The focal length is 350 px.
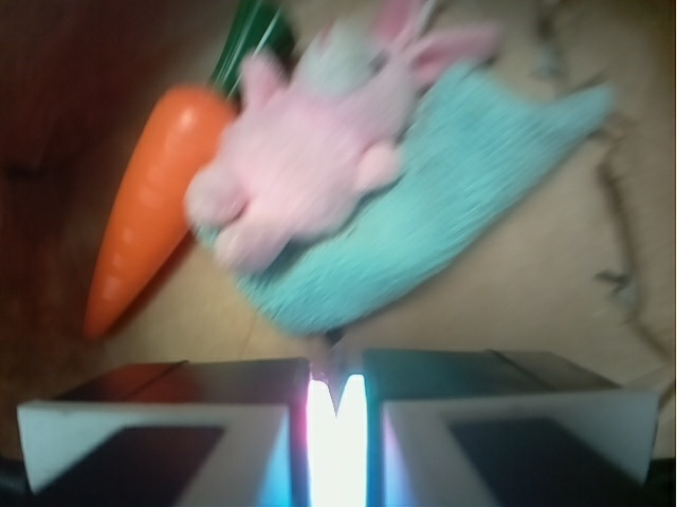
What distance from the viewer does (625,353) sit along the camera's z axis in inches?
4.22

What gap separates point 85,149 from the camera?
5.37 inches

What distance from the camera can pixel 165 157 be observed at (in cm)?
10.4

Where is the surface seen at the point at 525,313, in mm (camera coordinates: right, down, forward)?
(68, 18, 114)

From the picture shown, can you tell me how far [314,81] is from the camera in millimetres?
91

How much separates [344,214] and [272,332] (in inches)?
2.11

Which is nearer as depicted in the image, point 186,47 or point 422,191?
point 422,191

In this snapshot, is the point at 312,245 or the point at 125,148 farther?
the point at 125,148

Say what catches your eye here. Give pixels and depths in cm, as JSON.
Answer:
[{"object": "pink bunny", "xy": [307, 157], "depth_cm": 9.4}, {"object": "carrot toy", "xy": [149, 201], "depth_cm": 10.7}, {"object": "teal cloth", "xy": [443, 211], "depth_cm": 9.4}]

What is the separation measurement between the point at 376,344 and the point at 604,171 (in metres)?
0.10

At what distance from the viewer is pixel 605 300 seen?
0.356 feet

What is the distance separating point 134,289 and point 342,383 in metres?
0.08

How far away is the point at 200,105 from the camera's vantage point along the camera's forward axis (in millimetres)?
104

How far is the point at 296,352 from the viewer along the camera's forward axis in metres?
0.12

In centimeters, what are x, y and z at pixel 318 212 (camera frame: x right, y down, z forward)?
(-0.1, -1.3, 9.6)

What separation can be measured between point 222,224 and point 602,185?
0.12m

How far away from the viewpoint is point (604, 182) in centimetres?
10.7

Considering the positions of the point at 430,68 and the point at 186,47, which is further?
the point at 186,47
